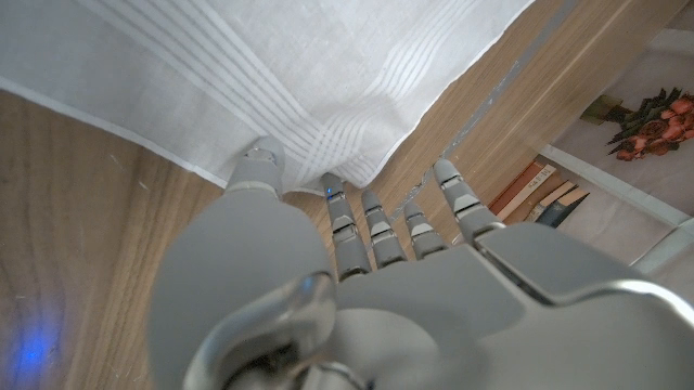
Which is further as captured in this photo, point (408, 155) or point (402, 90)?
point (408, 155)

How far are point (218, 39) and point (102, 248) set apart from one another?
112 millimetres

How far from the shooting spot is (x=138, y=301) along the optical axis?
153 millimetres

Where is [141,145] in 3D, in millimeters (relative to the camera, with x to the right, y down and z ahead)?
(-85, -22, 102)

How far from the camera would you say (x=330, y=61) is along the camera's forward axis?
0.115 metres

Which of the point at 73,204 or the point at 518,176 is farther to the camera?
the point at 518,176

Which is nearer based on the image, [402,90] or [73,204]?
[73,204]

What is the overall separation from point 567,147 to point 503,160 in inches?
6.22

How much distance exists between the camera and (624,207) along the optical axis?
13.61 inches

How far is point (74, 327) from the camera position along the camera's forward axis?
5.62 inches

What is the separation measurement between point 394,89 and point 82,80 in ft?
0.442

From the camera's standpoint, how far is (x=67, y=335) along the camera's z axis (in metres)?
0.144

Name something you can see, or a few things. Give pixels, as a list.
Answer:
- napkin (324, 98)

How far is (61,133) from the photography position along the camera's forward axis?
0.088 metres

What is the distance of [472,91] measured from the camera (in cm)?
18.0

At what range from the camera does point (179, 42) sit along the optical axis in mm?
88

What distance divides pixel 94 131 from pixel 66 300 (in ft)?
0.325

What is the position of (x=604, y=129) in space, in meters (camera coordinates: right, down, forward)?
(0.394, -0.099, 0.362)
